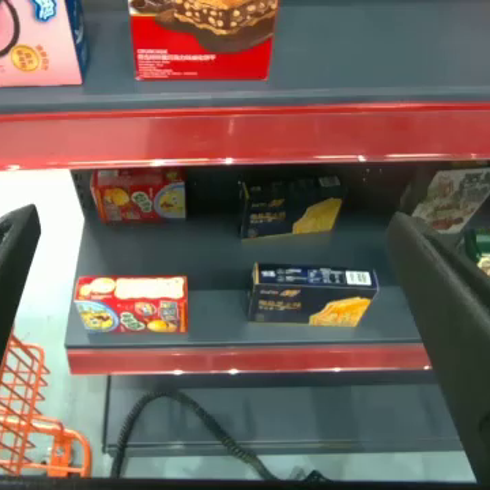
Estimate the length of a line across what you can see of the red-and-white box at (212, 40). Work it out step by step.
Physical span ≈ 8.9 cm
Endpoints: (132, 40), (272, 40)
Span in the image = 272 − 132 = 140 px
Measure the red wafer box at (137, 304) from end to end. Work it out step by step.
Physical span ≈ 14.2 cm
Endpoints: (75, 304), (187, 304)
Span in the image = 187 − 75 = 112 px
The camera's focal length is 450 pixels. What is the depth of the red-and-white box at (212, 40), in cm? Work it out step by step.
Depth = focal length × physical span / span in the image = 450 × 8.9 / 140 = 28.6 cm
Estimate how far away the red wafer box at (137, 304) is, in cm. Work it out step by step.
Depth = focal length × physical span / span in the image = 450 × 14.2 / 112 = 57.1 cm
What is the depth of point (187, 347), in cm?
62.3
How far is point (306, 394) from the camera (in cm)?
94.4
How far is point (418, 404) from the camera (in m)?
0.923
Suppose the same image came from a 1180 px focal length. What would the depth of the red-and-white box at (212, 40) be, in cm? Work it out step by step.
Depth = focal length × physical span / span in the image = 1180 × 8.9 / 140 = 75.0 cm
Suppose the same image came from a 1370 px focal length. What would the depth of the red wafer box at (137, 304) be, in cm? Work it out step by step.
Depth = focal length × physical span / span in the image = 1370 × 14.2 / 112 = 173.7 cm
